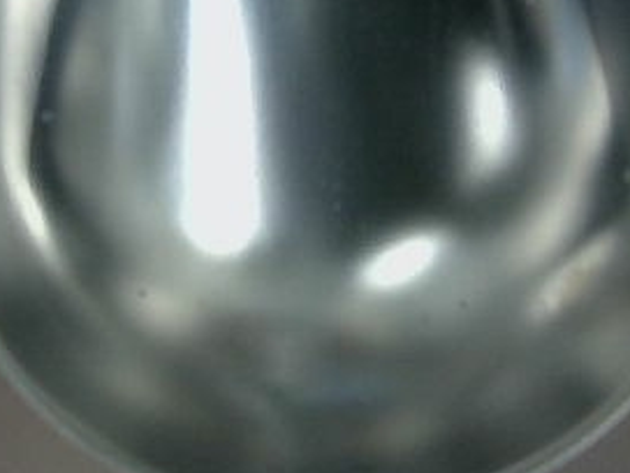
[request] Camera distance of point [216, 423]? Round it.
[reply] 7 in
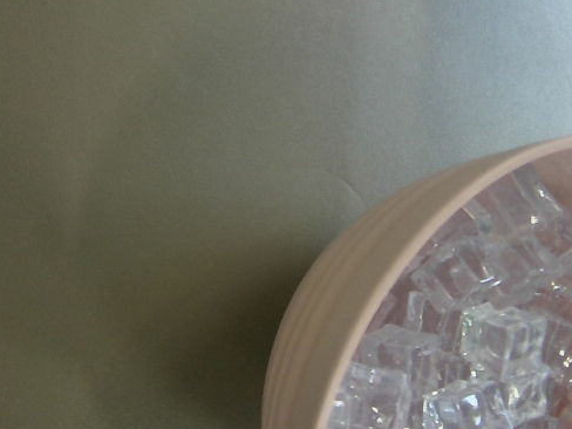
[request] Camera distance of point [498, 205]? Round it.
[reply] 8 in
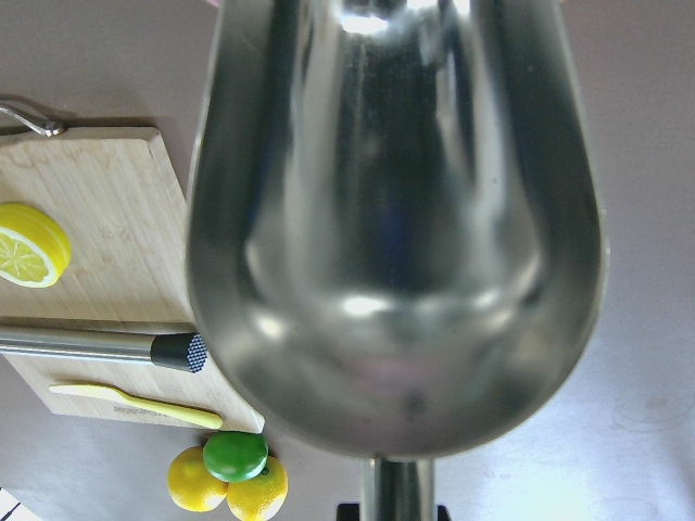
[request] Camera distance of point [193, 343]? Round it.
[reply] 15 in
